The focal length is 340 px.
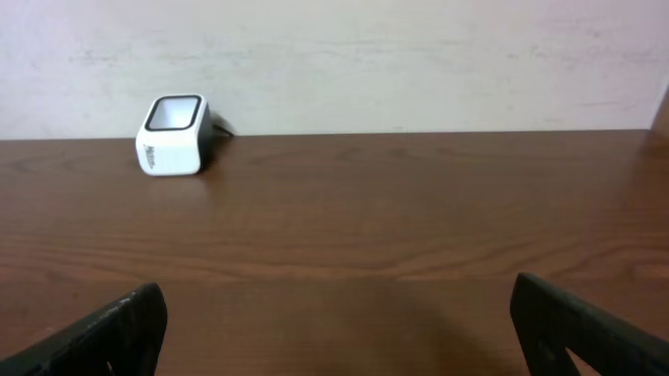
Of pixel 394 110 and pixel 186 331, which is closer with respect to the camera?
pixel 186 331

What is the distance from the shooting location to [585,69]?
0.56m

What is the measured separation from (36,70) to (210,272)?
52.4 cm

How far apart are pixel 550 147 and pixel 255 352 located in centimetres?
54.7

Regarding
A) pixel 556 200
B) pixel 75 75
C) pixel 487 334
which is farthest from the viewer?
pixel 75 75

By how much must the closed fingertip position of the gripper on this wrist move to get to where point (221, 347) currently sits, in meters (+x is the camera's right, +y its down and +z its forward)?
(-0.087, 0.092, 0.172)

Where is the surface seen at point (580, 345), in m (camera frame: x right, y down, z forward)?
(0.052, 0.033, 0.070)

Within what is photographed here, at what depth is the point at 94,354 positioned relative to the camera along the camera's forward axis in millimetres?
68

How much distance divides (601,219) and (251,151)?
492 millimetres

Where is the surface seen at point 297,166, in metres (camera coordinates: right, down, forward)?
(-0.052, -0.030, 0.518)

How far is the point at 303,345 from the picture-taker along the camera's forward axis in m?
0.27

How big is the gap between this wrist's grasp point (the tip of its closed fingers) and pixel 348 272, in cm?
24.2

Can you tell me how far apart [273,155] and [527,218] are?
37.1cm

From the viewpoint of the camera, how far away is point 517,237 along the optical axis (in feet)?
1.21

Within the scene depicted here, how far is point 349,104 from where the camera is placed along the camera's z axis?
594mm

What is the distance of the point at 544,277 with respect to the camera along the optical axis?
12.60 inches

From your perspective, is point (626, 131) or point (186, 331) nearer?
point (186, 331)

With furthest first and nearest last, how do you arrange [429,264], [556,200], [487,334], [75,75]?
[75,75]
[556,200]
[429,264]
[487,334]

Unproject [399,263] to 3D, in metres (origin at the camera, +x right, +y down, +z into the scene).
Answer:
(0.068, 0.077, 0.339)

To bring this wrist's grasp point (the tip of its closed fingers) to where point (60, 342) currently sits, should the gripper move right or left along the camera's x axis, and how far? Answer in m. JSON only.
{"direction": "left", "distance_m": 0.051}

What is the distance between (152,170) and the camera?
0.49m

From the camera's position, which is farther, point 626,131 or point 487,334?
point 626,131

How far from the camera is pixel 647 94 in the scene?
1.908 ft

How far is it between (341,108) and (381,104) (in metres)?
0.07

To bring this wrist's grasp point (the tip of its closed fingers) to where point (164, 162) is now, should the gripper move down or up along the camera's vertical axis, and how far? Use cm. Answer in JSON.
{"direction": "up", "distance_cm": 7.0}

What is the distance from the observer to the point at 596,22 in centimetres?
52.6

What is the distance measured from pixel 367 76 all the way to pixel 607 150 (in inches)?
15.99
